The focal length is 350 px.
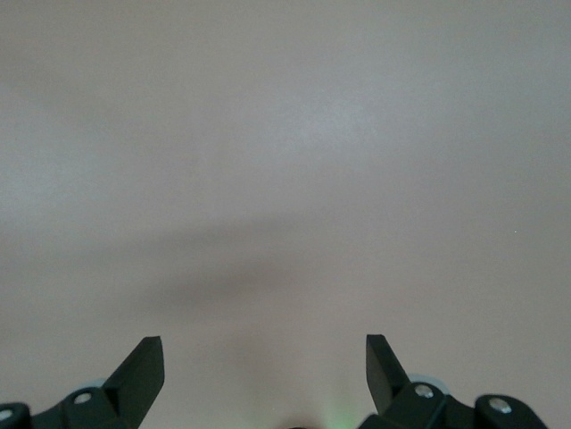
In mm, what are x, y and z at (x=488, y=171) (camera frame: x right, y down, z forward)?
(374, -83, 639)

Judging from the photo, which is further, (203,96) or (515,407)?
(203,96)

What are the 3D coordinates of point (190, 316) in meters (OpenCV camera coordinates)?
(-0.195, 0.202, 0.691)

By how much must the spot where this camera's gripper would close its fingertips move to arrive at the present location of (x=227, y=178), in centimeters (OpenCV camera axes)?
(-10.1, -13.0, 48.4)

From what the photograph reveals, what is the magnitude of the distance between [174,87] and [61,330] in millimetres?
538

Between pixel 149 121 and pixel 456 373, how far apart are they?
2.568ft

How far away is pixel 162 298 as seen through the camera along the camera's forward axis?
2.250 feet

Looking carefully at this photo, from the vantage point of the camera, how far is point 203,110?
0.628m

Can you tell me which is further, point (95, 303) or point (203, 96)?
point (95, 303)

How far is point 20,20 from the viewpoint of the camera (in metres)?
0.607

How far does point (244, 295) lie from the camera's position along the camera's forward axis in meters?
0.683

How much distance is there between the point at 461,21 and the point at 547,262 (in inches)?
18.85

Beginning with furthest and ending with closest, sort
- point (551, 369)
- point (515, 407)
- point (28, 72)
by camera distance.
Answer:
point (551, 369) > point (28, 72) > point (515, 407)

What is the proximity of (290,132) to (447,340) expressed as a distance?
0.517m

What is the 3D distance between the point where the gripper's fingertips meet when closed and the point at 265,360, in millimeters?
591

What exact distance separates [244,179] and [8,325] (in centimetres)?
56.9

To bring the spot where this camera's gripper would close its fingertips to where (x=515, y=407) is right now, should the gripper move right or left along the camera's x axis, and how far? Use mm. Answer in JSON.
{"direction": "right", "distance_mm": 73}

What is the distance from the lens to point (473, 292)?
0.677m

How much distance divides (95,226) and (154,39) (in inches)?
14.34

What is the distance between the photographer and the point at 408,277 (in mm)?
673

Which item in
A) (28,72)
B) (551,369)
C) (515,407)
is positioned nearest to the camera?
(515,407)

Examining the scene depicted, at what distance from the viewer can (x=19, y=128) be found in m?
0.637

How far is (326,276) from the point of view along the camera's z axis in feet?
2.215

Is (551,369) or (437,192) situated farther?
(551,369)

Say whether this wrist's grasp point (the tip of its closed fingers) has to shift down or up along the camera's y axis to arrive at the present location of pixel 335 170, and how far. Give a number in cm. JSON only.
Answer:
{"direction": "up", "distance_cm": 14.4}

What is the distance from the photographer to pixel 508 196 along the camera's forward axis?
646 mm

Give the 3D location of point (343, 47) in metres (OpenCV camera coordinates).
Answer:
(0.099, -0.297, 0.608)
